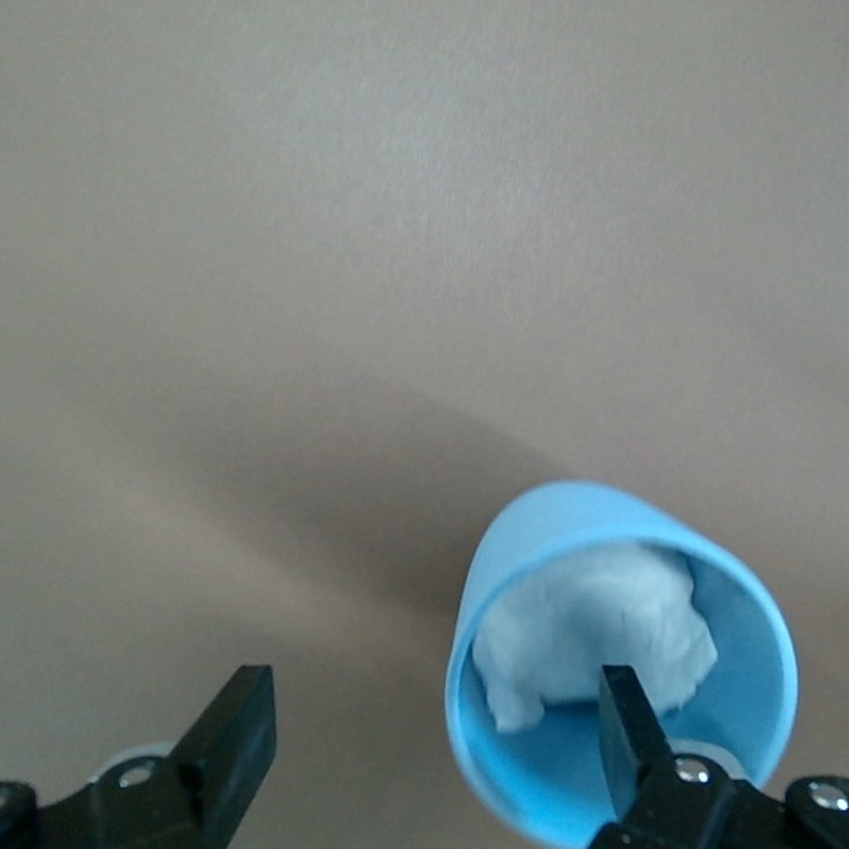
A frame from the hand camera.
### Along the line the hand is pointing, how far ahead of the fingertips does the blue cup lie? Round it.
The blue cup is 1 cm ahead.

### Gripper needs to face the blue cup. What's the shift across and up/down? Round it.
Jog 3 cm to the right and 3 cm down.

